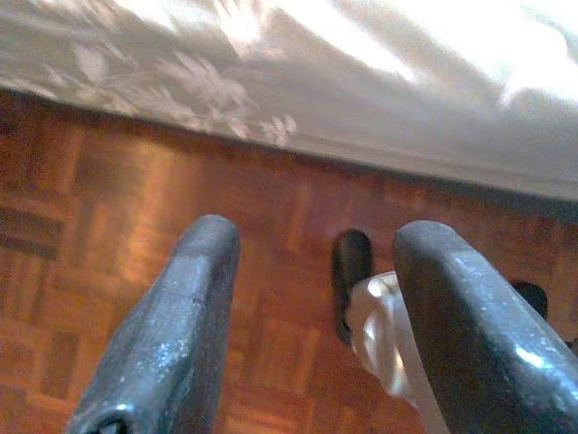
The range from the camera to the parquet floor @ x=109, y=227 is 26.7 inches.
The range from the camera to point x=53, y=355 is 27.3 inches.
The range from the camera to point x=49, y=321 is 27.2 inches.
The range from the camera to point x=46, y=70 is 16.1 inches.
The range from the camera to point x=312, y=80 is 12.0 inches.
